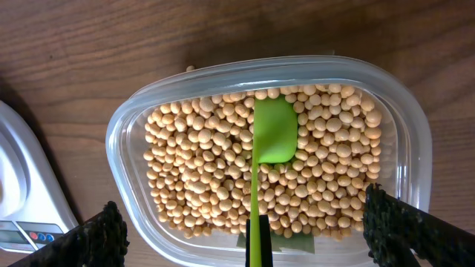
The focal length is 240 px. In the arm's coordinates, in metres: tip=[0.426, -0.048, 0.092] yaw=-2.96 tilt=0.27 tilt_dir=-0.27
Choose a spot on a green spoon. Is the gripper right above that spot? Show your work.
Green spoon: at (276, 126)
Going straight down, the gripper lands at: (257, 165)
Gap right in the picture ≈ 0.011 m
Gap up in the picture ≈ 0.025 m
Picture right, in the arm's axes = (cos(yaw), sin(yaw)) = (cos(-2.96), sin(-2.96)) = (-0.984, -0.181)
Picture up, in the arm's axes = (-sin(yaw), cos(yaw)) = (0.181, -0.984)
Move = gap right * picture right + gap up * picture up = 0.011 * (-0.984, -0.181) + 0.025 * (0.181, -0.984) = (-0.006, -0.027) m
Target = tip + move = (0.426, -0.048) + (-0.006, -0.027) = (0.420, -0.075) m
Length of the move = sqrt((-0.006)^2 + (-0.027)^2) = 0.028 m
Lined up (within 0.02 m)? 0.028 >= 0.02, so no
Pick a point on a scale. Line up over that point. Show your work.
Scale: at (37, 217)
Going straight down, the gripper lands at: (257, 165)
Gap right in the picture ≈ -0.254 m
Gap up in the picture ≈ -0.113 m
Picture right, in the arm's axes = (cos(yaw), sin(yaw)) = (cos(-2.96), sin(-2.96)) = (-0.984, -0.181)
Picture up, in the arm's axes = (-sin(yaw), cos(yaw)) = (0.181, -0.984)
Move = gap right * picture right + gap up * picture up = -0.254 * (-0.984, -0.181) + (-0.113) * (0.181, -0.984) = (0.229, 0.157) m
Target = tip + move = (0.426, -0.048) + (0.229, 0.157) = (0.655, 0.109) m
Length of the move = sqrt(0.229^2 + 0.157^2) = 0.278 m
Lined up before the move (within 0.02 m)? 0.278 >= 0.02, so no
